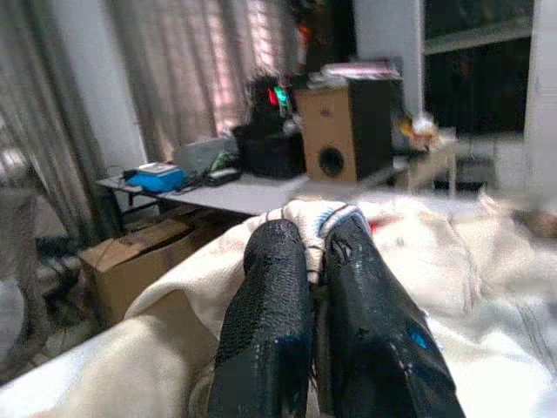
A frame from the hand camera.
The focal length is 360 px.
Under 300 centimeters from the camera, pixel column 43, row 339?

yes

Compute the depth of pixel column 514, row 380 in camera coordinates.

Pixel column 514, row 380 lies at roughly 31.6 centimeters from the camera.

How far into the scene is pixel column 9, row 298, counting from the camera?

In this image, the depth of pixel column 9, row 298 is roughly 99.2 centimeters.

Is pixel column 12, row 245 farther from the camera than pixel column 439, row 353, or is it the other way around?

Of pixel column 12, row 245 and pixel column 439, row 353, the one farther from the camera is pixel column 12, row 245.

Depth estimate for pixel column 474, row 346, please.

The depth of pixel column 474, row 346 is 34.9 centimeters.

